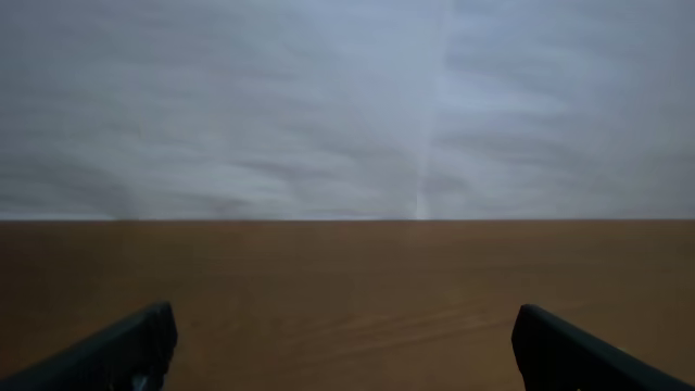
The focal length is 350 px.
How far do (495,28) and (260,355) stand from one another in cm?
60.4

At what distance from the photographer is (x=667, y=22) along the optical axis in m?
0.616

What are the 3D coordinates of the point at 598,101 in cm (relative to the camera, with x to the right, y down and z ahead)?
(48.6, -17.9, 65.8)

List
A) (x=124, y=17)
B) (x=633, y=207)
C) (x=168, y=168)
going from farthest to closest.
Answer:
(x=633, y=207) > (x=168, y=168) > (x=124, y=17)

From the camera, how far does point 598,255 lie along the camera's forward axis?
61.5cm

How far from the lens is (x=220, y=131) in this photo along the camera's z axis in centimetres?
59.4

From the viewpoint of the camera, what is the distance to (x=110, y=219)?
0.625 meters

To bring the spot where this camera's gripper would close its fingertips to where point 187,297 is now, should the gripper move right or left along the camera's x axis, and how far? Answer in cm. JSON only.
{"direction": "left", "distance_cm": 19.6}

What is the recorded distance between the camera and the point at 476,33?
0.582m

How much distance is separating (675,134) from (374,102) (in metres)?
0.632

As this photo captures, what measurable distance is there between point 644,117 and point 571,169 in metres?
0.164

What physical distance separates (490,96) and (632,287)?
376 millimetres

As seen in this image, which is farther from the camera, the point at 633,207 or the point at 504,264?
the point at 633,207

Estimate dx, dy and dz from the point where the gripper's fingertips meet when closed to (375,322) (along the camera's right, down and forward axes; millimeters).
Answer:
(41, 117, 329)

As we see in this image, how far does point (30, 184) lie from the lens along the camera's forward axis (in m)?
0.588

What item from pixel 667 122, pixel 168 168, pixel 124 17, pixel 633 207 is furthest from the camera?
pixel 633 207

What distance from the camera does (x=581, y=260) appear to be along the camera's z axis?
0.598m

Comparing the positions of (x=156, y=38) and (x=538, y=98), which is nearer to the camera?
(x=156, y=38)

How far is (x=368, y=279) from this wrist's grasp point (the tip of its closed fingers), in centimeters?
42.0

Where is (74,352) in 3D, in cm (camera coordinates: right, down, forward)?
(-5.4, 3.1, 7.0)

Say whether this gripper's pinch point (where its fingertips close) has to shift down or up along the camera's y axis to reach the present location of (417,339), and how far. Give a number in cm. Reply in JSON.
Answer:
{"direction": "down", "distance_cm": 12.9}

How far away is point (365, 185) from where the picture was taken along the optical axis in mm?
664

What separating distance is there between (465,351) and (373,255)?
213 millimetres

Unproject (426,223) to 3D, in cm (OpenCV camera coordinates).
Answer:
(16.7, 5.3, 69.3)

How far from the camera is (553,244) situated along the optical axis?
25.33 inches

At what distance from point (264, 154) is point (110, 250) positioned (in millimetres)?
281

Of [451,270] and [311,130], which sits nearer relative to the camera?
[451,270]
